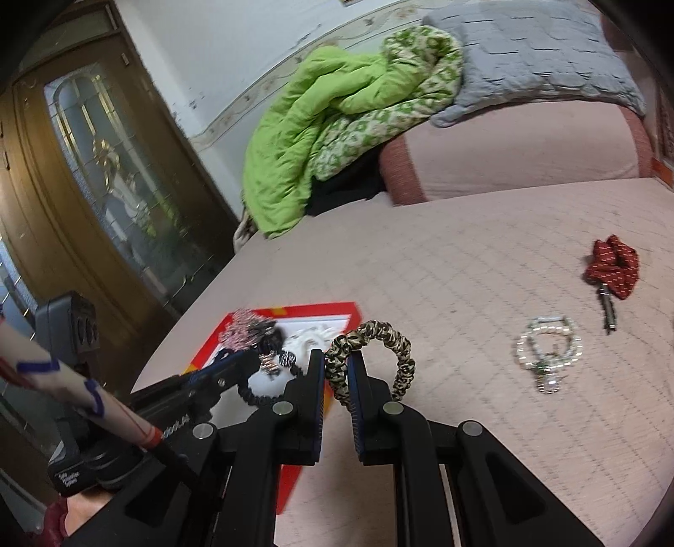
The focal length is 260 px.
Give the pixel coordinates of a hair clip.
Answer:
(607, 306)

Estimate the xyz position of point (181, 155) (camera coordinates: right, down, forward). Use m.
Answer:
(-0.722, -0.648, 0.962)

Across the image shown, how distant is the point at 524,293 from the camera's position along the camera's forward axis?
24.1cm

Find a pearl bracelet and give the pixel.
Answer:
(547,349)

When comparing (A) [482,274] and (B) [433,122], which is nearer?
(A) [482,274]

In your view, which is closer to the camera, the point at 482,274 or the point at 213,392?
the point at 213,392

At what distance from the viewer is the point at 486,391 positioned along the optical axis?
18.8 centimetres

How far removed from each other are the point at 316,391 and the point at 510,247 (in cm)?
35.2

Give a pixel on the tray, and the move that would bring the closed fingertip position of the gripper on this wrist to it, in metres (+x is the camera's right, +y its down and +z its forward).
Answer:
(202, 349), offset (-0.224, 0.064, 0.268)

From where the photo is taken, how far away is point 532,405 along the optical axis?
0.152m

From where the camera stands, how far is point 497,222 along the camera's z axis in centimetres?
36.3

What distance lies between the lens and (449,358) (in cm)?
23.5

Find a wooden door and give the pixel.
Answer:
(84, 177)

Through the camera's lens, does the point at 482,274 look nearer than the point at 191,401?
No

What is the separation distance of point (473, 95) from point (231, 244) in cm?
117.4

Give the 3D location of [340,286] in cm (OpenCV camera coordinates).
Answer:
(1.3, -0.8, 42.3)

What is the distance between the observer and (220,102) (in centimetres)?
86.6

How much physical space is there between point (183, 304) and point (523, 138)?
4.258 feet

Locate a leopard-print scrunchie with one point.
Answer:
(379, 349)

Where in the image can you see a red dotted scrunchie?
[613,267]

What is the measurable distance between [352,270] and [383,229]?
140 mm

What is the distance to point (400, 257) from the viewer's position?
16.20 inches

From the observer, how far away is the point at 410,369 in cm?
13.5
